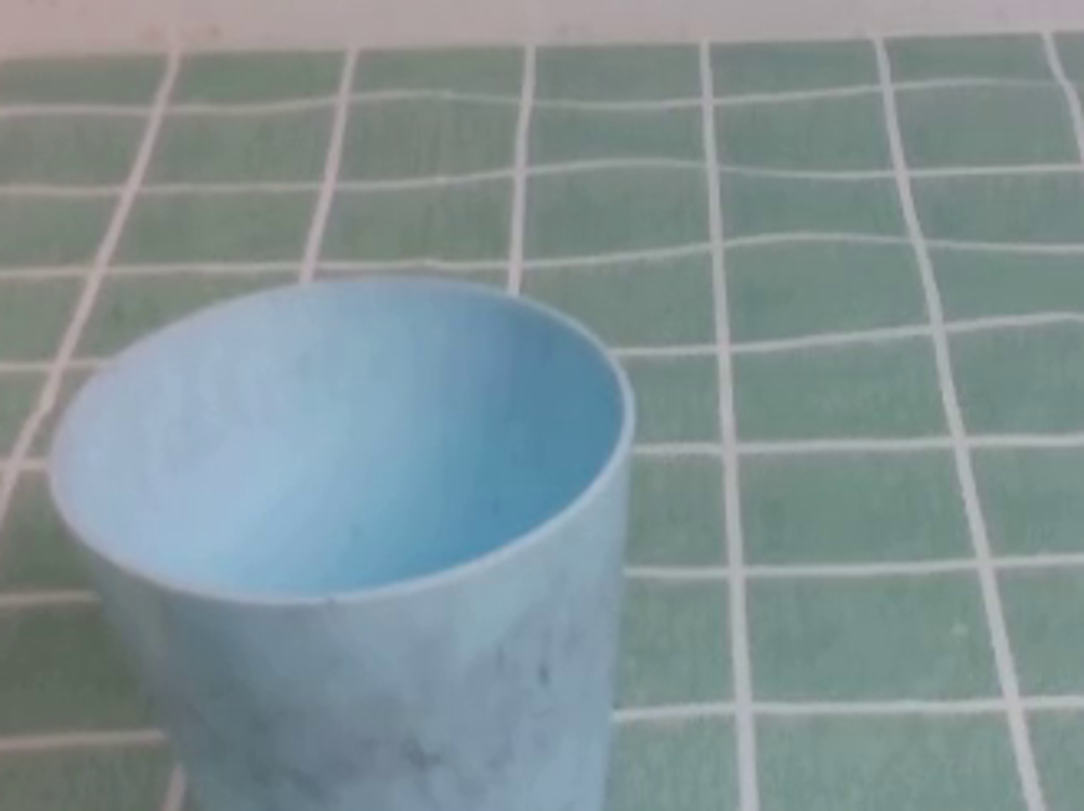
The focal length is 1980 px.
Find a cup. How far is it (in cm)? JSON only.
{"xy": [339, 497], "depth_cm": 32.5}
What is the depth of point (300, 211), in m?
0.509
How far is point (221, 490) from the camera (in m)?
0.313
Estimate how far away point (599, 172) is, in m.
0.528
